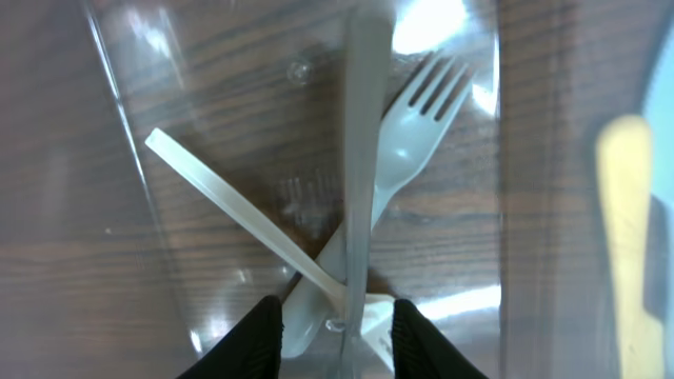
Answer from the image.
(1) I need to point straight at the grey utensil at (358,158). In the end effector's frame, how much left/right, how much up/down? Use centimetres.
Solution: 1 cm right; 2 cm up
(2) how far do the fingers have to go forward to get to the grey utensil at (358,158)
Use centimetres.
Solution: 6 cm
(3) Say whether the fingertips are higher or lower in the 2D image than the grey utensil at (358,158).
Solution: lower
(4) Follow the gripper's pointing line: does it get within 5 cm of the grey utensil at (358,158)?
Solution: yes
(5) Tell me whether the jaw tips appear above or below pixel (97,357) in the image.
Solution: above
